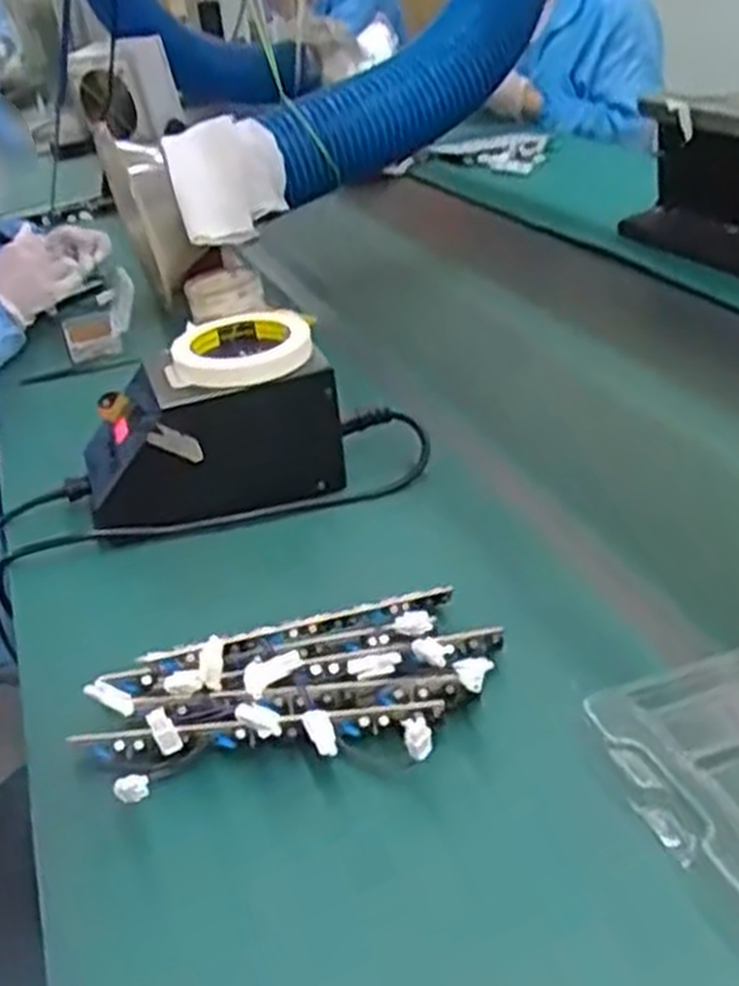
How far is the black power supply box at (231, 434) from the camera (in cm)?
72.4
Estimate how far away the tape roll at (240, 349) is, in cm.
70.7
